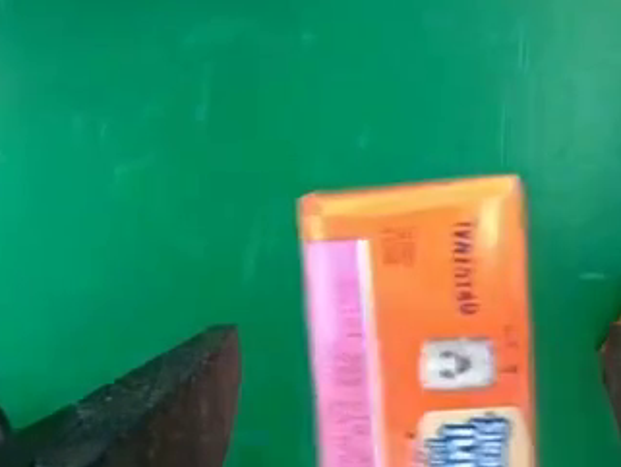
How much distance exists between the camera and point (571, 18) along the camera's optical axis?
223 mm

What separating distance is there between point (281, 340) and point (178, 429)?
17.1 cm

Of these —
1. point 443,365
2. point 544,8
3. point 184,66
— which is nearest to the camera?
point 443,365

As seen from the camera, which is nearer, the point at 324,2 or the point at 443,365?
the point at 443,365

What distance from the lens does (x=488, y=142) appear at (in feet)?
0.761

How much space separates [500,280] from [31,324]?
0.711ft

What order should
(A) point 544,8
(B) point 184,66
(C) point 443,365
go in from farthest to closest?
(B) point 184,66
(A) point 544,8
(C) point 443,365

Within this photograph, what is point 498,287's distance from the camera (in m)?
0.113

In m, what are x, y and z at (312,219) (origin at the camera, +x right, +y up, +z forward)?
(0.001, 0.003, 0.120)

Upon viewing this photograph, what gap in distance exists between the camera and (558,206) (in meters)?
0.230

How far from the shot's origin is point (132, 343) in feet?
0.858

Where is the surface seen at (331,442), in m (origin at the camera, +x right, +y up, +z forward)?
(0.004, -0.040, 0.121)

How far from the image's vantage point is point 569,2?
223 millimetres

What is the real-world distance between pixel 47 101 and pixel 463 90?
163mm

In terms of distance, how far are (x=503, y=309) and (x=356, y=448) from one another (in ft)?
0.127

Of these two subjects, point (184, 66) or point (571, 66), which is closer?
point (571, 66)

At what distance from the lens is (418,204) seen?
115 millimetres

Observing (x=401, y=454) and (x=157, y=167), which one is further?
(x=157, y=167)

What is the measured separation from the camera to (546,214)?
0.231 m

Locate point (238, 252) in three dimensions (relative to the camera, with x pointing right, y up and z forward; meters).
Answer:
(-0.027, -0.008, 0.251)

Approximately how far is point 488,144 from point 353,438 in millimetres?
147

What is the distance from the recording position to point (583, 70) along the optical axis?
224 mm

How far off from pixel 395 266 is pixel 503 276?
2.0 centimetres
